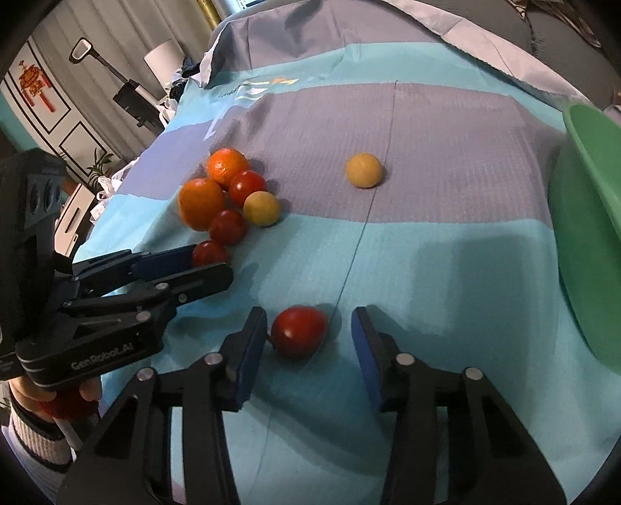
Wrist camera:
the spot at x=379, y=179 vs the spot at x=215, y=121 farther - The spot at x=215, y=121
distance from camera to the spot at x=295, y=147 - 21.3 cm
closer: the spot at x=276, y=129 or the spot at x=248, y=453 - The spot at x=248, y=453
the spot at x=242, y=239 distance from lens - 18.0 cm
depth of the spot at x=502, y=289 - 8.8 cm
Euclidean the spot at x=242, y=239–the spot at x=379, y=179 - 11.3 cm
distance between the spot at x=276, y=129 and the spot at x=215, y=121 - 16.5 cm
